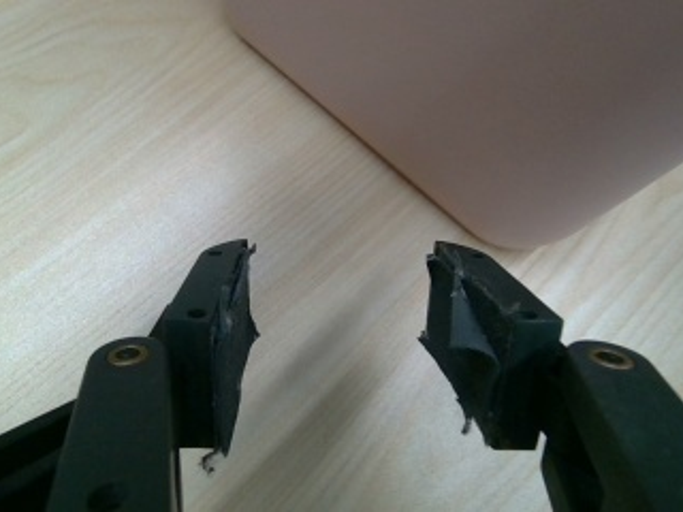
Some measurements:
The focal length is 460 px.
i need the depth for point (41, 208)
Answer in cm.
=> The camera is 13.5 cm from point (41, 208).
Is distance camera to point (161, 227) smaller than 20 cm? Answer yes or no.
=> yes
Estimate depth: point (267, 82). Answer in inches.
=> It's 6.4 in away.
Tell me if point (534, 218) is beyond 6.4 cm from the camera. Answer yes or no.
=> yes
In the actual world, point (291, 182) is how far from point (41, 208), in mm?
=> It's about 78 mm.
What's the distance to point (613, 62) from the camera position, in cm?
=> Point (613, 62) sits about 8.6 cm away.
